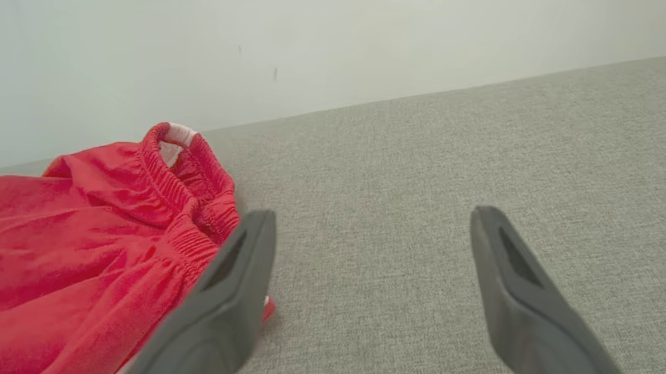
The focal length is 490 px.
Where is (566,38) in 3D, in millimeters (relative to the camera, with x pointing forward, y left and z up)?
(550, -272, 173)

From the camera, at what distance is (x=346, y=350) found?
8.23 inches

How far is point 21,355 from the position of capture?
0.219m

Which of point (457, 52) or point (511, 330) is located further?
point (457, 52)

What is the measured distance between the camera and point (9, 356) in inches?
8.59

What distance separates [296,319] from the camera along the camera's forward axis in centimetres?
23.0

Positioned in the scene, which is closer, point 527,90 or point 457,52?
point 527,90

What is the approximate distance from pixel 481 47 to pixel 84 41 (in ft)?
1.528

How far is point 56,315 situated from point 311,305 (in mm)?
115

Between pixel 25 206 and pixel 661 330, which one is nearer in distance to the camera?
pixel 661 330

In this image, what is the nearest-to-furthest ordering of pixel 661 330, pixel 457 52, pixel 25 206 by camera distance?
pixel 661 330 → pixel 25 206 → pixel 457 52

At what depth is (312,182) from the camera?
1.079ft

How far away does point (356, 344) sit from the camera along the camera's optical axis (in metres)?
0.210

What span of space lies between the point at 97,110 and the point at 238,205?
1.391 feet

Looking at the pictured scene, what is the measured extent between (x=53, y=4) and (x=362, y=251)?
0.536 metres

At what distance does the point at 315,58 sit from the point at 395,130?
25.4 cm

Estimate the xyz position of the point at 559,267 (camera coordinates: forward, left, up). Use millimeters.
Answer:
(218, -106, -37)

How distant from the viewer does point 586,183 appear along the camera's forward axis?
0.870 feet

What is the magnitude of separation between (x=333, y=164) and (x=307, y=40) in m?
0.289

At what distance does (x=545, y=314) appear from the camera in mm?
77

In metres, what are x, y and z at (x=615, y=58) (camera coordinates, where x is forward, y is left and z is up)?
(0.553, -0.335, 0.154)

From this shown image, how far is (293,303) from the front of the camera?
0.780 ft

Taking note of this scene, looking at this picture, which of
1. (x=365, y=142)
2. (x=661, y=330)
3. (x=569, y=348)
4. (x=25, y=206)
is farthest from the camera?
(x=365, y=142)
